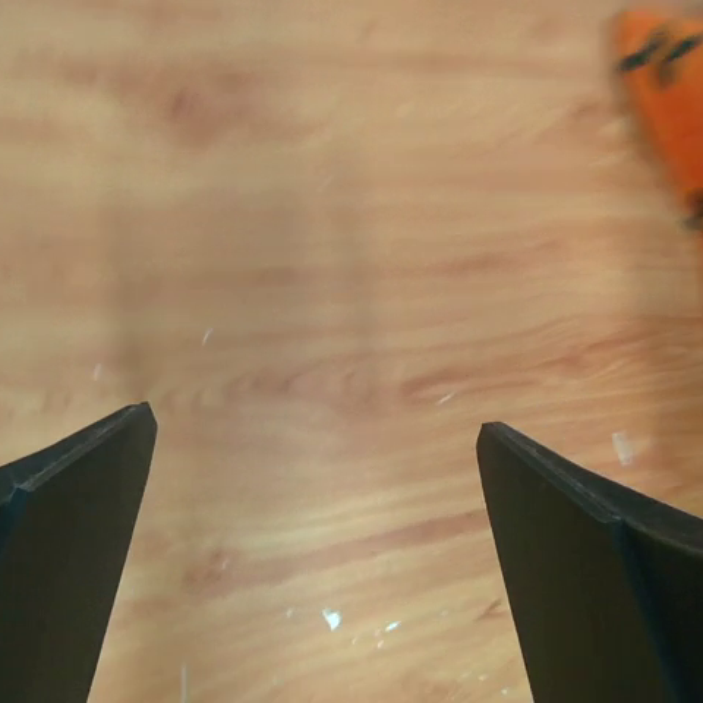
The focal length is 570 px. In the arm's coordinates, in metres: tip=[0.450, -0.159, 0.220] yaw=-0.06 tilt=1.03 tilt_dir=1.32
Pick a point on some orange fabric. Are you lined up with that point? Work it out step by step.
Orange fabric: pixel (699, 73)
Going straight down, the gripper lands at: (217, 426)
Error right in the image ~ 0.326 m
Error up in the image ~ 0.261 m
Image right, in the arm's axes = (cos(yaw), sin(yaw)) = (cos(-0.06), sin(-0.06)) = (0.998, -0.060)
Image up, in the arm's axes = (-sin(yaw), cos(yaw)) = (0.060, 0.998)
Move = error right * image right + error up * image up = 0.326 * (0.998, -0.060) + 0.261 * (0.060, 0.998) = (0.341, 0.241) m
Target = tip + move = (0.450, -0.159) + (0.341, 0.241) = (0.791, 0.082) m
Distance to move = sqrt(0.341**2 + 0.241**2) = 0.418 m
Lined up (within 0.02 m)? 0.418 >= 0.02, so no
